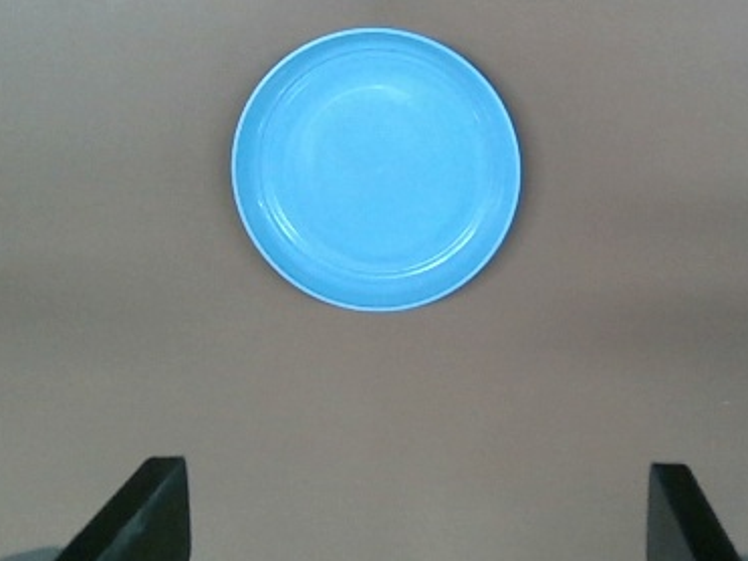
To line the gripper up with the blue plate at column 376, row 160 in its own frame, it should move 6 centimetres left and 4 centimetres up.
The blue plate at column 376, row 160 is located 41 centimetres from the end effector's fingertips.
